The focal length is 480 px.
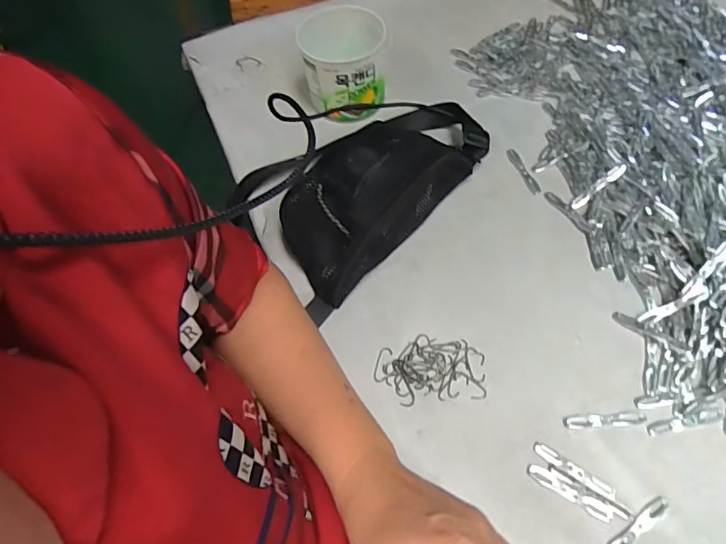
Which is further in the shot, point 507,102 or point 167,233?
point 507,102

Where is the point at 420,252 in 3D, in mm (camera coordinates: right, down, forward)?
(61, -20, 505)

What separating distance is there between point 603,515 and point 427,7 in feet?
2.212

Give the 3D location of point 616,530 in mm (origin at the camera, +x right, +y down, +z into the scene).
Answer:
(198, 202, 360)

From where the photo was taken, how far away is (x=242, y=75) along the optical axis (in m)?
0.668

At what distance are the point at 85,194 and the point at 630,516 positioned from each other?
426mm

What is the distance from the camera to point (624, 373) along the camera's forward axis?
0.421 m

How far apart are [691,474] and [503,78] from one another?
1.611 ft

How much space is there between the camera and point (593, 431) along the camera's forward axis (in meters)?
0.398

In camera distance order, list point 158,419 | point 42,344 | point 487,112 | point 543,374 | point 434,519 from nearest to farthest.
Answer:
point 42,344 < point 158,419 < point 434,519 < point 543,374 < point 487,112

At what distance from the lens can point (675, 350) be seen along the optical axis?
0.423m

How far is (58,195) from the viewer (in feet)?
0.632

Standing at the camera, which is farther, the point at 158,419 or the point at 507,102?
the point at 507,102

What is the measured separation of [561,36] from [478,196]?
11.81 inches

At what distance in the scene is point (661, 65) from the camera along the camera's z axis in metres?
0.613

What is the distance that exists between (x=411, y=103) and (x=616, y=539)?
47.7cm

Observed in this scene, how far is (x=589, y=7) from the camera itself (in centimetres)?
68.7

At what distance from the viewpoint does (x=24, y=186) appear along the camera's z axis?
187mm

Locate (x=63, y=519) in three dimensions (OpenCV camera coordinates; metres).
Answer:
(-0.117, 0.097, 0.191)

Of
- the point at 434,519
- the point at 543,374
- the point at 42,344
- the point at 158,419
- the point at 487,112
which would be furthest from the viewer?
the point at 487,112

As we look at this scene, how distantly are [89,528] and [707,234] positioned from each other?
1.760ft

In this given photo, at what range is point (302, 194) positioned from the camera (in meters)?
0.471

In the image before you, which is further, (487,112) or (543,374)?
(487,112)
